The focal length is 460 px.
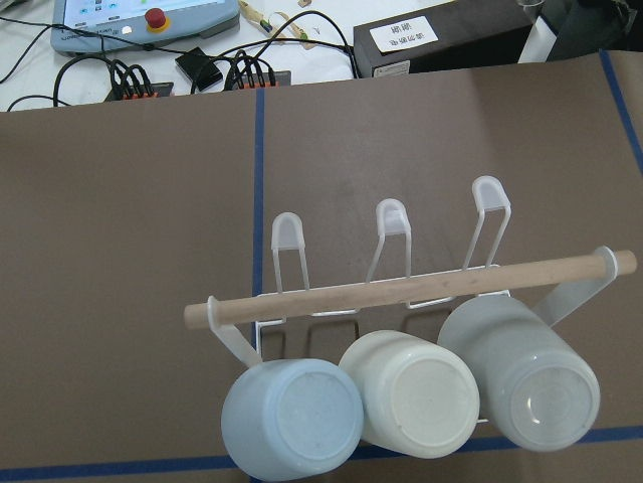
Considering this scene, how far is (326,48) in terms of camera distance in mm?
711

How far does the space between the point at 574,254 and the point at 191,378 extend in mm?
373

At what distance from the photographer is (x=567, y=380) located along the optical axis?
9.39 inches

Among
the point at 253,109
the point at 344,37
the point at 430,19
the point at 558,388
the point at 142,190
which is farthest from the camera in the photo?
the point at 344,37

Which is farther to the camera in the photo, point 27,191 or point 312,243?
point 27,191

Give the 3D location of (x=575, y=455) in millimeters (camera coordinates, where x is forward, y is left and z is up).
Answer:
(369, -201, -172)

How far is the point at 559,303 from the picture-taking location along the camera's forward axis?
0.311 m

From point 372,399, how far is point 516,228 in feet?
0.938

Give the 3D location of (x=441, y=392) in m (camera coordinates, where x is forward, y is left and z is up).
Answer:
(0.242, -0.062, -0.079)

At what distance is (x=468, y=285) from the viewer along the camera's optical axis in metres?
0.255

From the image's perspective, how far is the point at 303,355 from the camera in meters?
0.415

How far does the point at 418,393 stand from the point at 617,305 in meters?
0.280

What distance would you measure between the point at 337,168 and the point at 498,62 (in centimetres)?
33.1

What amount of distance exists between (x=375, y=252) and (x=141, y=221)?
9.66 inches

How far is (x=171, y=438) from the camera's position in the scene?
39.4 cm

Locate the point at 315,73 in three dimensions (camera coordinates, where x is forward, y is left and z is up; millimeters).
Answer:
(691, 10, 247)

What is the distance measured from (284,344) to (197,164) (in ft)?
0.740

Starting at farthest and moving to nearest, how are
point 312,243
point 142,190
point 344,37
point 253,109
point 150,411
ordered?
point 344,37 → point 253,109 → point 142,190 → point 312,243 → point 150,411

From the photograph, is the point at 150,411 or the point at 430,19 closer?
the point at 150,411

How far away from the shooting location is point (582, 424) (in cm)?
24.3

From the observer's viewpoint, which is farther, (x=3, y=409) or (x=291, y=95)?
(x=291, y=95)

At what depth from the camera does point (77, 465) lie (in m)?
0.390

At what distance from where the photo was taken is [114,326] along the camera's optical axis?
440 mm
